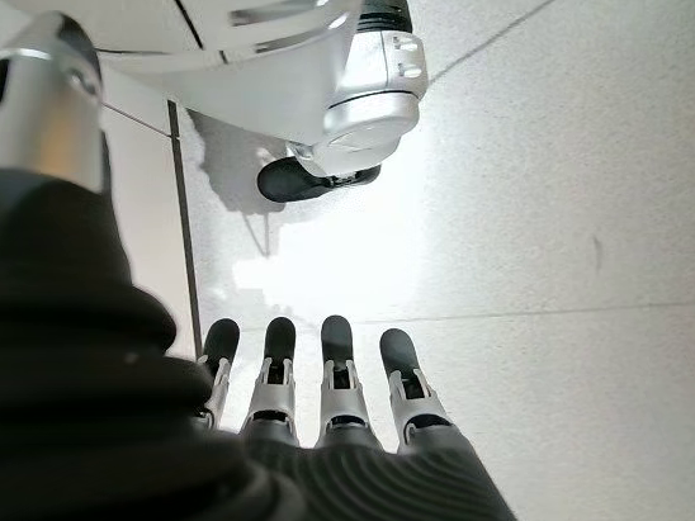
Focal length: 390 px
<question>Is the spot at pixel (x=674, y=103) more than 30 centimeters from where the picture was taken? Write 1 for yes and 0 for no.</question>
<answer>1</answer>
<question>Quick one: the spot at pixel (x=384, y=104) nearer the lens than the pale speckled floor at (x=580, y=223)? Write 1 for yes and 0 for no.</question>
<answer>1</answer>
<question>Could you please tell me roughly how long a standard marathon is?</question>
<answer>A standard marathon is about 42.2 kilometres long.</answer>
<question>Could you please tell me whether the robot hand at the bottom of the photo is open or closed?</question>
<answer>The hand is open, with its fingers extended.</answer>
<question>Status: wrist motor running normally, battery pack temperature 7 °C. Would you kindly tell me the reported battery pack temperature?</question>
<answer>7 °C</answer>
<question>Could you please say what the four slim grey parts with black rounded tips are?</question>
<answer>Robotic fingers</answer>
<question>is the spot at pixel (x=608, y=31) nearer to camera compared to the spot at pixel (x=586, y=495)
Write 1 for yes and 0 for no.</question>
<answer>1</answer>
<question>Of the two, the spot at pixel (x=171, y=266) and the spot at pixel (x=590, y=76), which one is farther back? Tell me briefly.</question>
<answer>My answer is the spot at pixel (x=590, y=76).</answer>
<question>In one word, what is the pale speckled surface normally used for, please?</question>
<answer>Walking</answer>
